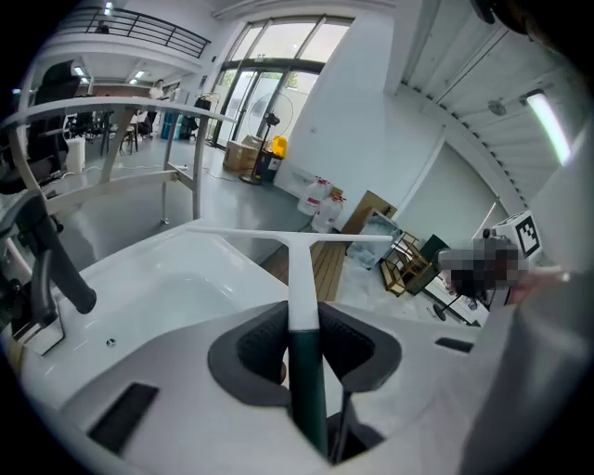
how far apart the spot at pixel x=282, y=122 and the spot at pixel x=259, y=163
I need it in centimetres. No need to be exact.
It comes to 109 centimetres.

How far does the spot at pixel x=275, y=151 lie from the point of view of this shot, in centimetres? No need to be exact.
243 centimetres, roughly.

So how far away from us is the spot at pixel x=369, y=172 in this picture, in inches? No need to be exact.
Around 81 inches.

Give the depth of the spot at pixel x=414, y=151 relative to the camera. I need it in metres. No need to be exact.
Around 1.67 metres.

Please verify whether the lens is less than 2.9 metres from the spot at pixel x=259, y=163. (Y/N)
Y.

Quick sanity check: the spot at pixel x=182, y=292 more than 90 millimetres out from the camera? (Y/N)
Y.

